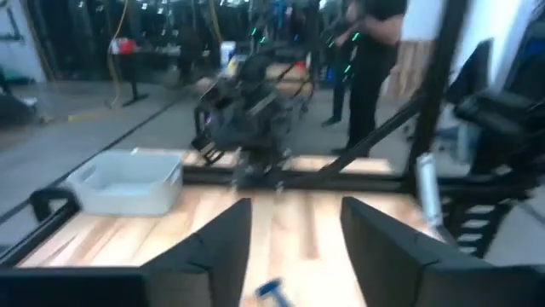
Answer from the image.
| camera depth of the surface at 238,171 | 26.1 inches |
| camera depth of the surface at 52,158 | 102.1 inches |
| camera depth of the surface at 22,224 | 69.6 inches |
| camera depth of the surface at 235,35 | 159.6 inches |
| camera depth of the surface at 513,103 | 25.0 inches |
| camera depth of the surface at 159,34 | 161.9 inches |
